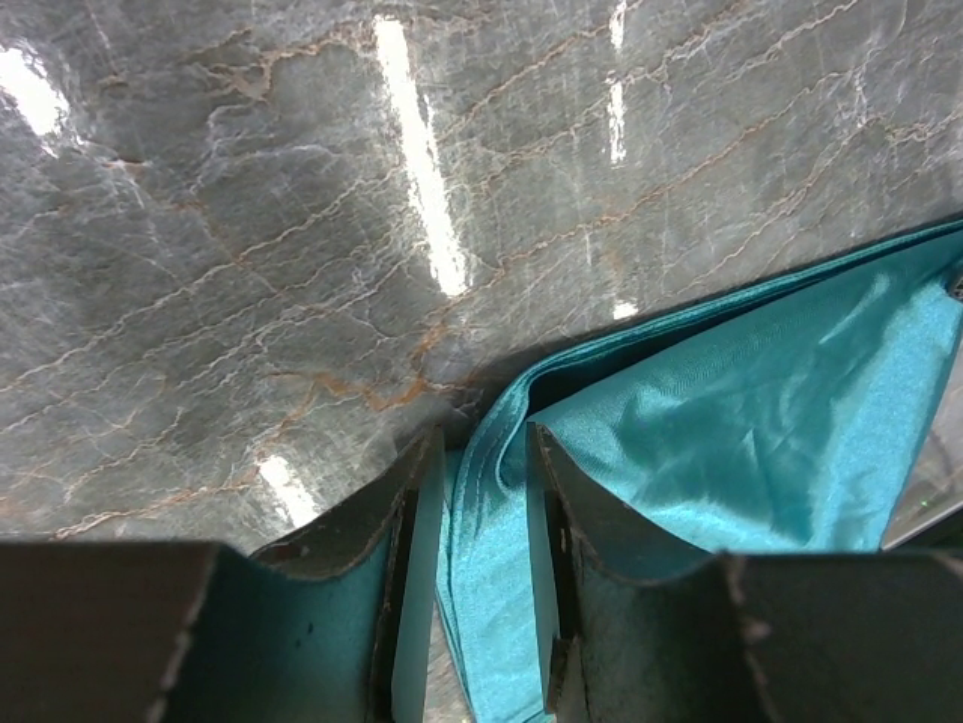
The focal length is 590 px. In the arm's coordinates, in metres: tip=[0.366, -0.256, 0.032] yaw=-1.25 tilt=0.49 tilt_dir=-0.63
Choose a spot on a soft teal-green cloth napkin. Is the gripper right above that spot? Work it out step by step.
Soft teal-green cloth napkin: at (757, 417)
Spot straight below the gripper: (452, 389)
Error right in the picture ≈ 0.125 m
Error up in the picture ≈ -0.050 m
Picture right, in the arm's axes = (cos(yaw), sin(yaw)) = (cos(-1.25), sin(-1.25)) = (0.315, -0.949)
Picture up, in the arm's axes = (-sin(yaw), cos(yaw)) = (0.949, 0.315)
Move = error right * picture right + error up * picture up = 0.125 * (0.315, -0.949) + (-0.050) * (0.949, 0.315) = (-0.008, -0.134) m
Target = tip + move = (0.366, -0.256) + (-0.008, -0.134) = (0.358, -0.390) m
Length of the move = sqrt((-0.008)^2 + (-0.134)^2) = 0.134 m
Lined up (within 0.02 m)? 0.134 >= 0.02, so no
